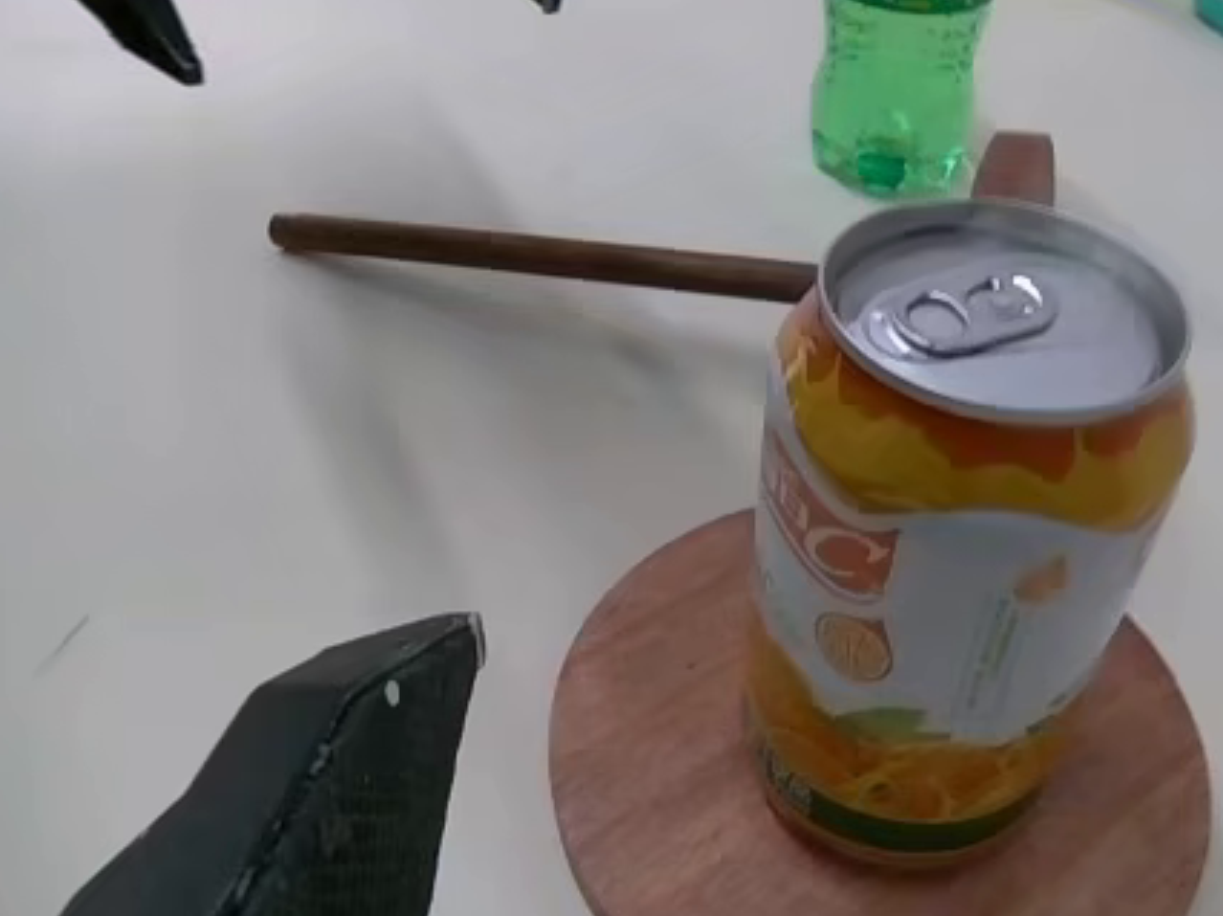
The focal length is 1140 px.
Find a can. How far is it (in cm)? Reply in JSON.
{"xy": [980, 412], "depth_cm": 14.6}
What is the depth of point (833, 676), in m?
0.185
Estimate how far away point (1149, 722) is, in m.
0.248
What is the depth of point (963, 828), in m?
0.207
